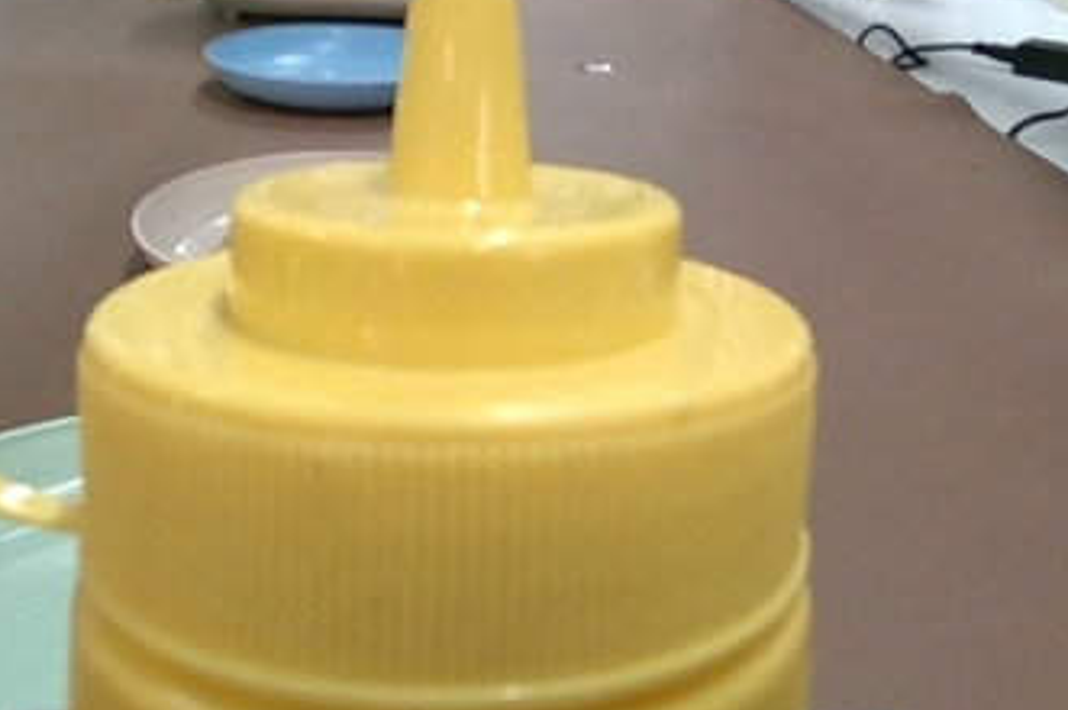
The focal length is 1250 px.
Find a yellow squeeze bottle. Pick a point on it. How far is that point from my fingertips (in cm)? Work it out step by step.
Where the fingertips would meet: pixel (483, 644), depth: about 16.4 cm
Yellow squeeze bottle: pixel (440, 653), depth: about 8.0 cm
Ahead = object depth - fingertip depth = 8.0 - 16.4 = -8.4 cm
Right of the fingertips: about 0.3 cm
Down from the fingertips: about -3.0 cm
Total distance = sqrt(ahead^2 + right^2 + down^2) = sqrt((-8.4)^2 + 0.3^2 + (-3.0)^2) = 8.9 cm
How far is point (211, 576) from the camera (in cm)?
8.1
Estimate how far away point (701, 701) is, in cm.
8.8
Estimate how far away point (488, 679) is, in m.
0.080
